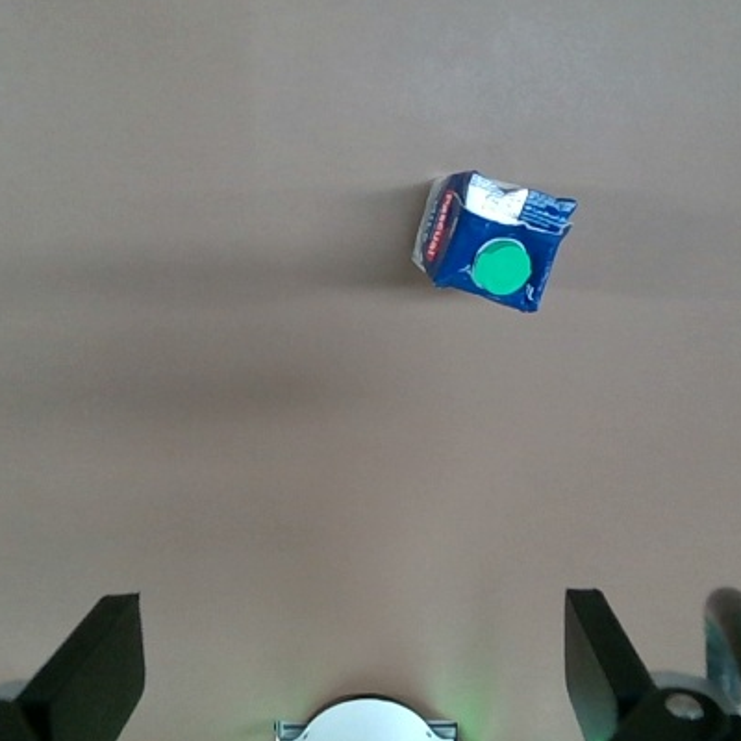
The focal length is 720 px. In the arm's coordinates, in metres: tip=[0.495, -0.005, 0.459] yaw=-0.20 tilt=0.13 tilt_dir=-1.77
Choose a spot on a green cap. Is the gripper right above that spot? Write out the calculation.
Green cap: at (501, 269)
Where the gripper would land: (382, 277)
Error right in the image ~ 0.072 m
Error up in the image ~ 0.035 m
Image right, in the arm's axes = (cos(yaw), sin(yaw)) = (cos(-0.20), sin(-0.20)) = (0.980, -0.199)
Image up, in the arm's axes = (-sin(yaw), cos(yaw)) = (0.199, 0.980)
Move = error right * image right + error up * image up = 0.072 * (0.980, -0.199) + 0.035 * (0.199, 0.980) = (0.078, 0.020) m
Target = tip + move = (0.495, -0.005) + (0.078, 0.020) = (0.573, 0.015) m
Length of the move = sqrt(0.078**2 + 0.020**2) = 0.081 m
Lined up (within 0.02 m)? 0.081 >= 0.02, so no
